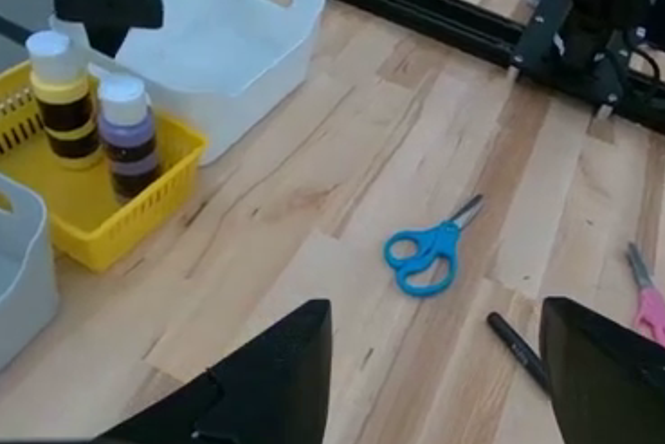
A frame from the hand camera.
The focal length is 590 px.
<question>If you reflected this image in a mirror held along its bottom edge, would the reflection show the white cap located at x=123, y=87 to the left or right of the scissors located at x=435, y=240?</question>
<answer>left</answer>
<question>To swap the places of the white cap located at x=123, y=87 and the scissors, which way in the image must the white cap located at x=123, y=87 move, left or right?</question>
<answer>right</answer>
